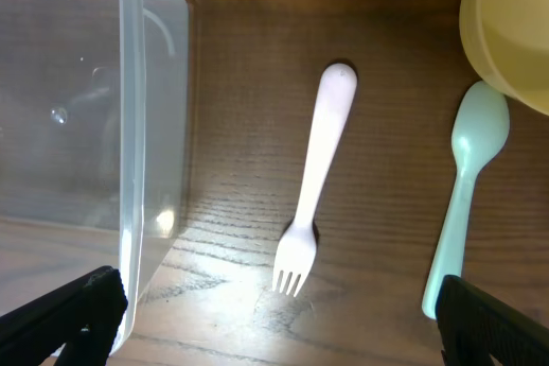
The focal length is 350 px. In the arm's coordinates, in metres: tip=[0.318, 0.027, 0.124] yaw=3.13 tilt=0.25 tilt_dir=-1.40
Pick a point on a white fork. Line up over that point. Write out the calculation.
White fork: pixel (310, 186)
Spot straight below the gripper: (286, 189)
Offset right in the image ≈ 0.015 m
Offset up in the image ≈ 0.004 m
Image right, in the arm's axes = (cos(yaw), sin(yaw)) = (cos(3.13), sin(3.13)) = (-1.000, 0.012)
Image up, in the arm's axes = (-sin(yaw), cos(yaw)) = (-0.012, -1.000)
Move = offset right × image right + offset up × image up = 0.015 × (-1.000, 0.012) + 0.004 × (-0.012, -1.000) = (-0.015, -0.004) m
New position = tip + move = (0.318, 0.027) + (-0.015, -0.004) = (0.303, 0.023) m
Distance to move = √((-0.015)² + (-0.004)²) = 0.016 m
Already lined up (within 0.02 m)? 0.016 < 0.02, so yes
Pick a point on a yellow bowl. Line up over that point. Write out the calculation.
Yellow bowl: pixel (544, 48)
Spot straight below the gripper: (286, 189)
Offset right in the image ≈ 0.150 m
Offset up in the image ≈ 0.090 m
Image right, in the arm's axes = (cos(yaw), sin(yaw)) = (cos(3.13), sin(3.13)) = (-1.000, 0.012)
Image up, in the arm's axes = (-sin(yaw), cos(yaw)) = (-0.012, -1.000)
Move = offset right × image right + offset up × image up = 0.150 × (-1.000, 0.012) + 0.090 × (-0.012, -1.000) = (-0.151, -0.088) m
New position = tip + move = (0.318, 0.027) + (-0.151, -0.088) = (0.167, -0.061) m
Distance to move = √((-0.151)² + (-0.088)²) = 0.175 m
Already lined up (within 0.02 m)? 0.175 ≥ 0.02, so no
